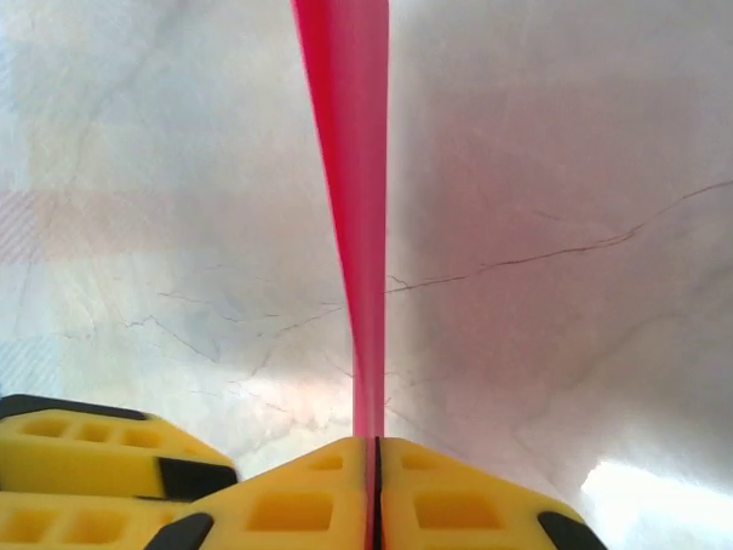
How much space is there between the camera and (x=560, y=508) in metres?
0.06

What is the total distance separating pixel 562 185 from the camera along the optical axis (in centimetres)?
10.9

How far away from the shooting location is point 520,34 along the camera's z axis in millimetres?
110

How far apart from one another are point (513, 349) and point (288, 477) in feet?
0.23

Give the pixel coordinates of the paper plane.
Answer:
(348,136)

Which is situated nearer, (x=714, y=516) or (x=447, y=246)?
(x=714, y=516)

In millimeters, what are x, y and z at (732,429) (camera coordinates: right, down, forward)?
(73, 31, 93)

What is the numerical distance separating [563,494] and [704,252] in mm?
66

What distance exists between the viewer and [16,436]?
4.64 inches

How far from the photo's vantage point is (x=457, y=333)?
0.13m

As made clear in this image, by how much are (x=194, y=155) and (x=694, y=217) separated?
0.18 metres

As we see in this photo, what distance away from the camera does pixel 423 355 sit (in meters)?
0.14

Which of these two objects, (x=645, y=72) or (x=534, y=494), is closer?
(x=534, y=494)

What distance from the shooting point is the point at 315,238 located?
16.2 cm

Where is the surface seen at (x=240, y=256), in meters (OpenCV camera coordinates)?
(-0.051, -0.008, 0.191)

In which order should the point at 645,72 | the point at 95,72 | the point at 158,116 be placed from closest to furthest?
the point at 645,72
the point at 158,116
the point at 95,72

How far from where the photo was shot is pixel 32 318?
0.39 m
